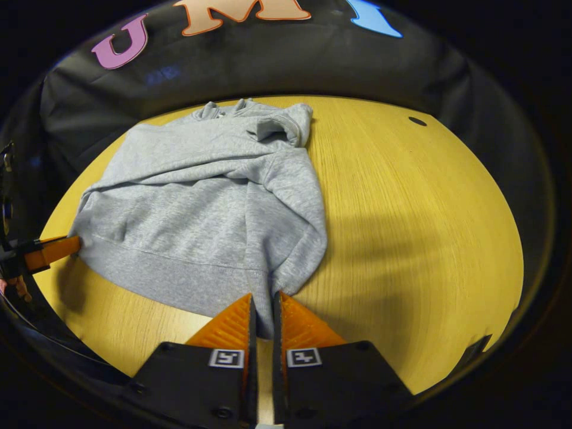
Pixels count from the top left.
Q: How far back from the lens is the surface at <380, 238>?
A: About 6.6 inches.
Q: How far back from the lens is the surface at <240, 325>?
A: About 3.6 inches.
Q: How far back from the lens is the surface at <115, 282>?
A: About 5.1 inches.
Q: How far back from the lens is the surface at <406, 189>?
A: About 8.2 inches.
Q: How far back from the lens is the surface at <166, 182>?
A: About 8.4 inches.
